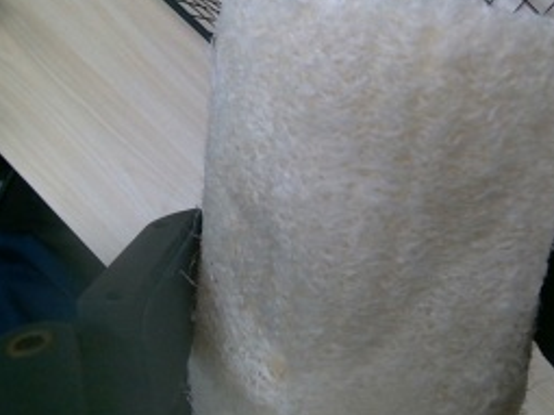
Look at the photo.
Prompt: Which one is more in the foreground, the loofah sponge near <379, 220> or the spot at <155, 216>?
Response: loofah sponge near <379, 220>

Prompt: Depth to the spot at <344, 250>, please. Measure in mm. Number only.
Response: 63

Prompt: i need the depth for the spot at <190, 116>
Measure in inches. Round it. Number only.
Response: 13

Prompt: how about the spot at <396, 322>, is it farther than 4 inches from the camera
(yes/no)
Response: No.

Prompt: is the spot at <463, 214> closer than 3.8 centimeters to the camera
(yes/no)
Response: No.

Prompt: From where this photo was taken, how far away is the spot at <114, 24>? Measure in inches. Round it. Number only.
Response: 13

